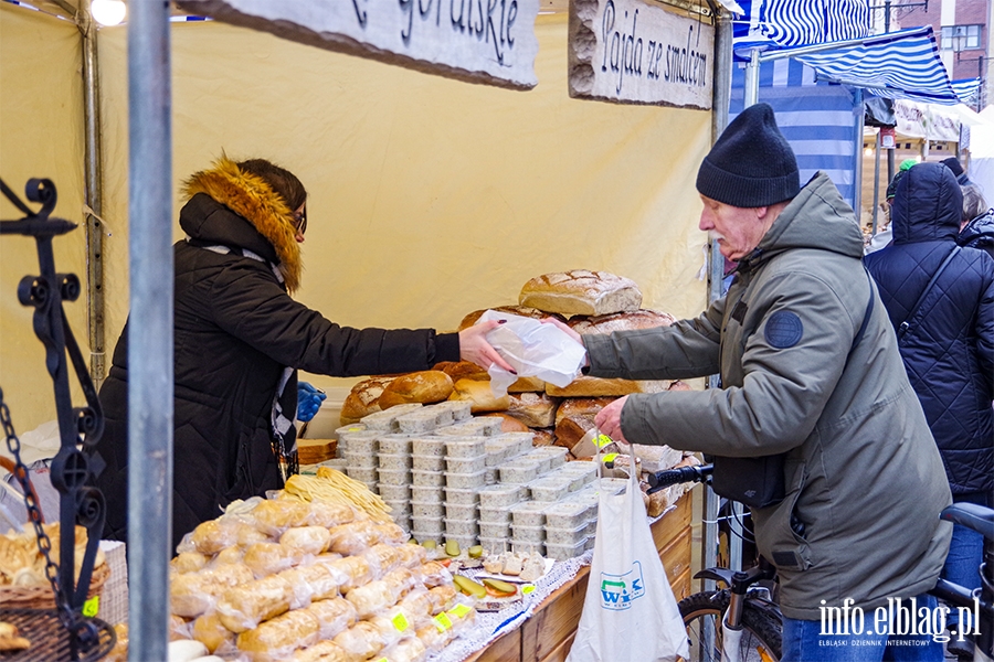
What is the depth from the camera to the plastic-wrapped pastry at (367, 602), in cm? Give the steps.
Opposite edges: (354, 606), (390, 588)
True size across the view ≈ 10.5 cm
Size in pixels = √((390 - 354)² + (606 - 588)²) = 40 px
Focal length ≈ 950 px
Depth = focal length · true size / size in pixels = 950 · 10.5 / 40 = 249.4 cm
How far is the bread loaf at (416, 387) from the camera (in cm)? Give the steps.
Opposite edges: (380, 395), (453, 386)
True size across the view ≈ 33.5 cm
Size in pixels = √((453 - 380)² + (395 - 386)²) = 74 px
Depth = focal length · true size / size in pixels = 950 · 33.5 / 74 = 430.1 cm
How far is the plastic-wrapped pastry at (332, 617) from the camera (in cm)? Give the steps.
Opposite edges: (318, 637), (358, 619)
True size across the view ≈ 10.6 cm
Size in pixels = √((358 - 318)² + (637 - 619)²) = 44 px
Depth = focal length · true size / size in pixels = 950 · 10.6 / 44 = 228.9 cm
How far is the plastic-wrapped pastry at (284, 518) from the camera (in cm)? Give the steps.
Opposite edges: (252, 512), (309, 512)
True size across the view ≈ 15.1 cm
Size in pixels = 309 - 252 = 57 px
Depth = focal length · true size / size in pixels = 950 · 15.1 / 57 = 251.7 cm
